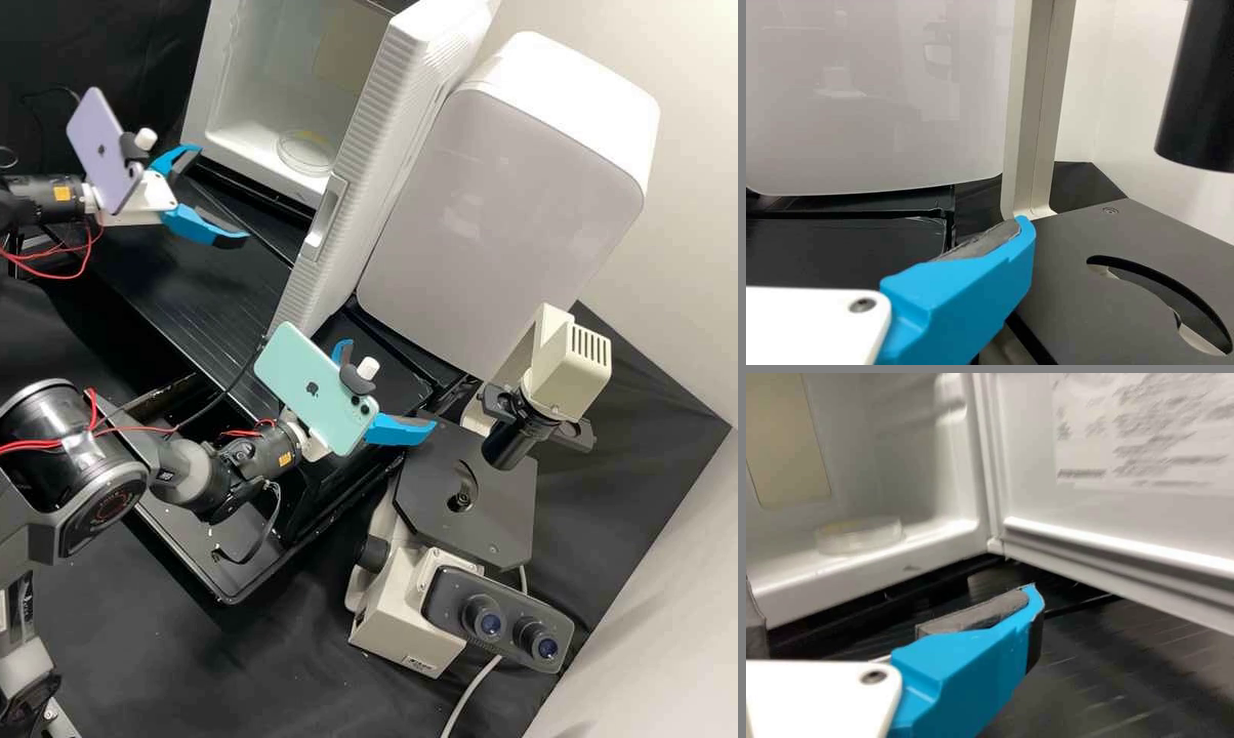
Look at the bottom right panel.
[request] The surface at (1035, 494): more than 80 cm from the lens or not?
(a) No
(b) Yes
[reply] a
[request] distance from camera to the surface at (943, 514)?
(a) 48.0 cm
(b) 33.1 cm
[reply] a
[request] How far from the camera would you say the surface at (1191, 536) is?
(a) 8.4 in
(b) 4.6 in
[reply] a
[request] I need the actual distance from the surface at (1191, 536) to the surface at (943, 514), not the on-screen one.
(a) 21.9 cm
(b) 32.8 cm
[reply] b
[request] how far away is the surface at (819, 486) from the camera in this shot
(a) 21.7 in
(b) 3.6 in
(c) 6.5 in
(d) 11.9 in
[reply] a
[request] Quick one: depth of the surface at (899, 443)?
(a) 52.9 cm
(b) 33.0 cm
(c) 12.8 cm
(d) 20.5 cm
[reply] a
